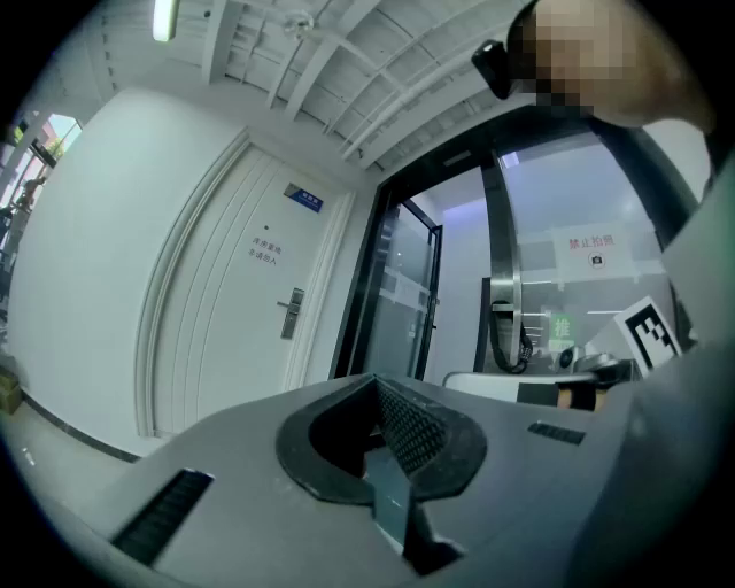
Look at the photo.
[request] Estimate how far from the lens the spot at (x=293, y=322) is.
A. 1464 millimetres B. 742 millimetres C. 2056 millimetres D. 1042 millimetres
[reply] D
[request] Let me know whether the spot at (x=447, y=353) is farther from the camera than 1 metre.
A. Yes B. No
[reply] A
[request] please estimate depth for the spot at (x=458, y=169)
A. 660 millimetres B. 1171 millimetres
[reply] B
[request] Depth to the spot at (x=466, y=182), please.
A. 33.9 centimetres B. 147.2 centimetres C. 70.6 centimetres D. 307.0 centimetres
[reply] D
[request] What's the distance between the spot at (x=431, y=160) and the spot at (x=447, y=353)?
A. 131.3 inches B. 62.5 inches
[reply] A
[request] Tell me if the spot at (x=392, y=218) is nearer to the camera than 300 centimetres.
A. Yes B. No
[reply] A
